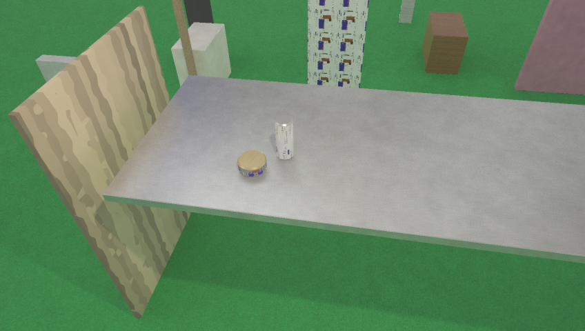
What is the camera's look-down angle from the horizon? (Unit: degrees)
43
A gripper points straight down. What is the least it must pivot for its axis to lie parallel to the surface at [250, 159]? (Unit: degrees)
90
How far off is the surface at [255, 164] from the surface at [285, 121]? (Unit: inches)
6
